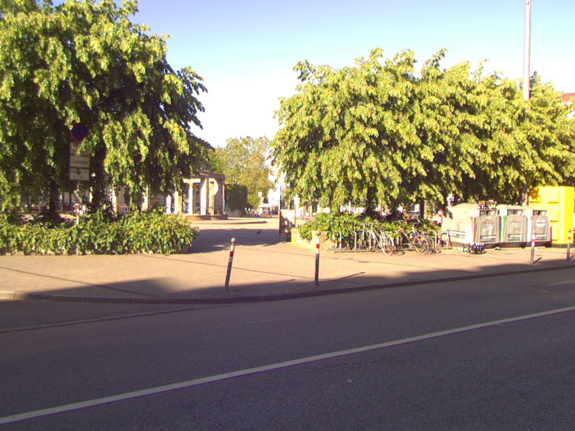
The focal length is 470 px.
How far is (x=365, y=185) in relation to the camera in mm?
18285

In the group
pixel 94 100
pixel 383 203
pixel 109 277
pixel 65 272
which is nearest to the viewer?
pixel 109 277

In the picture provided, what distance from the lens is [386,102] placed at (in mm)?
17362

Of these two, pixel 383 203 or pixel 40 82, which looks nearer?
pixel 40 82

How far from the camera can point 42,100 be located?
12.0 meters

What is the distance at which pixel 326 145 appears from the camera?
54.7ft

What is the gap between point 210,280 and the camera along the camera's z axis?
9575 mm

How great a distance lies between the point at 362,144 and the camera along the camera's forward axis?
53.6ft

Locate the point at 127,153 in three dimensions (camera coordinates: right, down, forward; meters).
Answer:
(-4.42, -1.64, 12.70)

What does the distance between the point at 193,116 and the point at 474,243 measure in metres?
10.6

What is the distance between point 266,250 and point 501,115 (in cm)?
1060

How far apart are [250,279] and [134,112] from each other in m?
6.20

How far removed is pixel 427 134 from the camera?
16.9m

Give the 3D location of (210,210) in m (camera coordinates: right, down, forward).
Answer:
(-6.80, -0.40, 40.77)

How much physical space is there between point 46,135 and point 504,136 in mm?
16061

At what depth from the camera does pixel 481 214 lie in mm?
17510

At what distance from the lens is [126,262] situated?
36.8 ft

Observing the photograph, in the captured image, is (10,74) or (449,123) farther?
(449,123)

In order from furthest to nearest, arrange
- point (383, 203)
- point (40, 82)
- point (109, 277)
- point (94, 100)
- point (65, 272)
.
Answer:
point (383, 203) → point (94, 100) → point (40, 82) → point (65, 272) → point (109, 277)

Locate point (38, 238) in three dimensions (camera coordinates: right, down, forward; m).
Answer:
(-6.97, 0.61, 12.72)

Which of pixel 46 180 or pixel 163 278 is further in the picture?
pixel 46 180

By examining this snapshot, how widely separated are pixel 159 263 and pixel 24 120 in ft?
17.3

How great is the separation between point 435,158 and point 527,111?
469 cm
